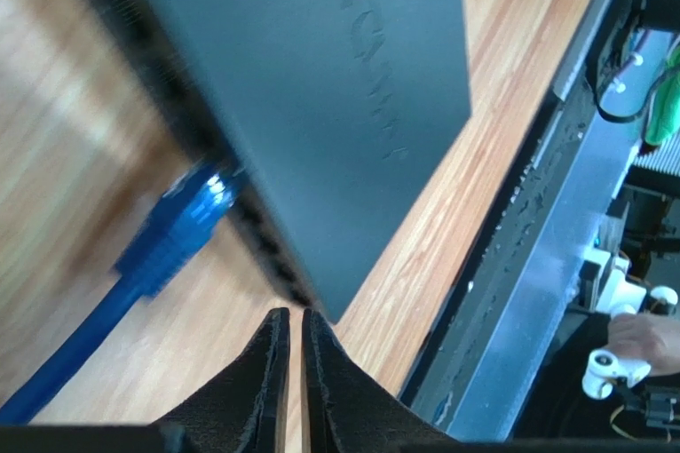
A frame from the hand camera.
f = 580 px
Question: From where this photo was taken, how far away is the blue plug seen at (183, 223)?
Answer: 4.8 inches

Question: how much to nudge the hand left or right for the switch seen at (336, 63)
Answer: right: 0.4 inches

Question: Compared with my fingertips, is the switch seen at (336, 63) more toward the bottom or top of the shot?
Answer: top

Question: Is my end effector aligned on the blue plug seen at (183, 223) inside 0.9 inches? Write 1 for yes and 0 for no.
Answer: 0

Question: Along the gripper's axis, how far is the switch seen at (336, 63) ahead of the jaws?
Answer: 1.7 inches

